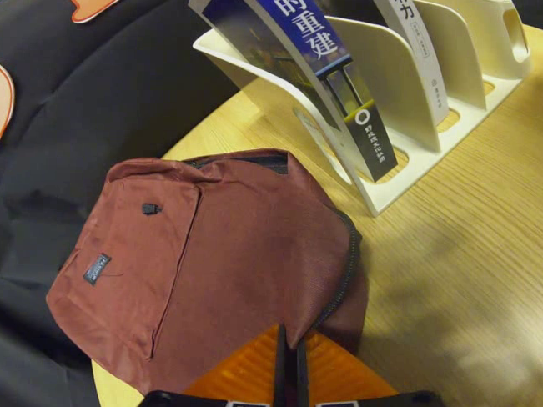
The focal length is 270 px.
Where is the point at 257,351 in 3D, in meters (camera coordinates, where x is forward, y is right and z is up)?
(0.106, -0.007, -0.078)

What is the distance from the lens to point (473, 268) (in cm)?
14.0

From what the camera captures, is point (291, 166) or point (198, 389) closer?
point (198, 389)

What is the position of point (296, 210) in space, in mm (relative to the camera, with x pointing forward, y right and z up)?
(184, 17, -5)

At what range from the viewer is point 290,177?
0.208 m

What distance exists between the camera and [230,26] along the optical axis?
0.192m

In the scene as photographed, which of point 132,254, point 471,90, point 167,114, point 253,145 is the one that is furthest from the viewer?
point 167,114

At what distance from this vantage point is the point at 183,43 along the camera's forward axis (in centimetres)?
38.9

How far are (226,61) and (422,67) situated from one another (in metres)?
0.172

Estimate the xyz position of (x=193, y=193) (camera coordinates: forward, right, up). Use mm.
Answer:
(268, -81, 13)

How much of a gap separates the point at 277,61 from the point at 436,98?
15.7cm

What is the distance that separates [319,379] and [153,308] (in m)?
0.215

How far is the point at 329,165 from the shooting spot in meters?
0.230

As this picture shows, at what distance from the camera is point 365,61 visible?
0.183 meters

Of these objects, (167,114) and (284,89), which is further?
(167,114)

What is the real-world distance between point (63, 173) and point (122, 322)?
418 millimetres

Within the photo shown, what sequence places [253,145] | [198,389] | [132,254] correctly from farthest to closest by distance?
1. [253,145]
2. [132,254]
3. [198,389]

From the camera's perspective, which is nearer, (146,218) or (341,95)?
(341,95)

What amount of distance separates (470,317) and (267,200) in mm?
184

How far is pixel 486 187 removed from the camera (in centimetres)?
16.3

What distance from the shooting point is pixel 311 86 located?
0.171 meters

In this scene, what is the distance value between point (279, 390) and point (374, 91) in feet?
0.847

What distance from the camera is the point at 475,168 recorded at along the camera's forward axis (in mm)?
178
